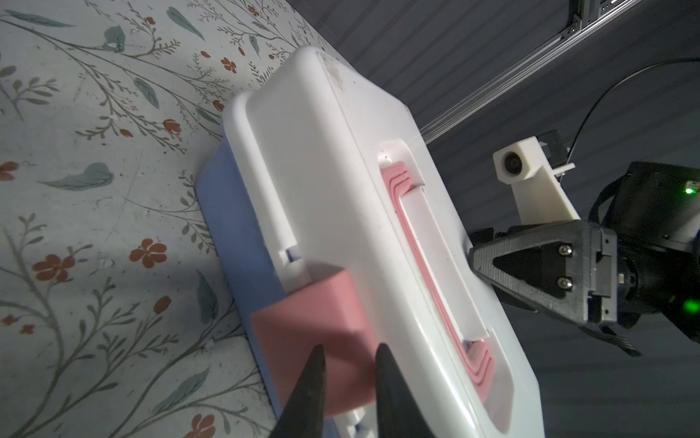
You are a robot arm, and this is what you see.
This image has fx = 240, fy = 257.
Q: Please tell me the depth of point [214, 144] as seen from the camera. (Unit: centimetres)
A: ~20.5 cm
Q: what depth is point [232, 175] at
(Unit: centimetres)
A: ~14.4 cm
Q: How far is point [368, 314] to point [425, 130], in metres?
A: ~0.844 m
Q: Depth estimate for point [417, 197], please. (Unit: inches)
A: ~6.2 in
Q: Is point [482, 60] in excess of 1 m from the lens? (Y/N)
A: N
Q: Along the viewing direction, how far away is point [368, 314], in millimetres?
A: ~106 mm
